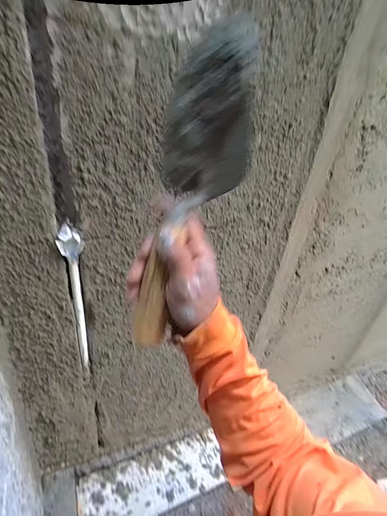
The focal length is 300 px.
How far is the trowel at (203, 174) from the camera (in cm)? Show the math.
Edge pixels: (215, 20), (161, 342)
Physical span ≈ 31.1 cm
Span in the image = √((215 - 161)² + (342 - 20)²) = 326 px
Distance from the camera = focal length × physical span / span in the image = 300 × 31.1 / 326 = 28.6 cm
